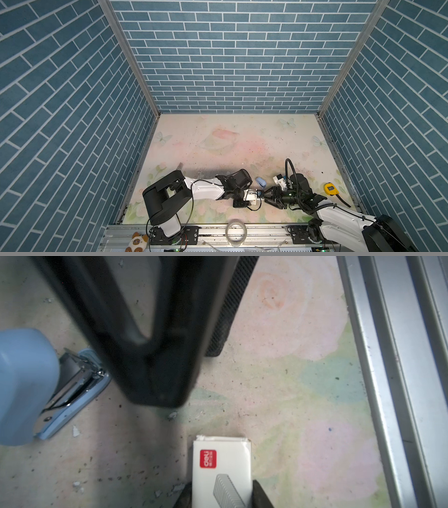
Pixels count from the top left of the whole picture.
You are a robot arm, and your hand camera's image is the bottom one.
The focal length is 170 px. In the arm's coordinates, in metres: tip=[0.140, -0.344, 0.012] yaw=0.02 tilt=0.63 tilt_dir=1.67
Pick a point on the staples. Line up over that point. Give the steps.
Staples: pixel (221, 477)
Going straight down, the gripper lands at: (219, 489)
Gap right in the picture ≈ 0.001 m
Gap up in the picture ≈ 0.010 m
Picture right, in the arm's axes = (cos(yaw), sin(yaw)) = (cos(0.02), sin(0.02)) = (1.000, 0.020)
Picture up, in the arm's axes = (-sin(yaw), cos(yaw)) = (-0.020, 1.000)
Move = gap right × picture right + gap up × picture up = 0.001 × (1.000, 0.020) + 0.010 × (-0.020, 1.000) = (0.001, 0.010) m
New position = tip + move = (0.140, -0.344) + (0.001, 0.010) = (0.141, -0.334) m
Length of the move = √(0.001² + 0.010²) = 0.010 m
Already lined up (within 0.02 m)? 0.010 < 0.02, so yes
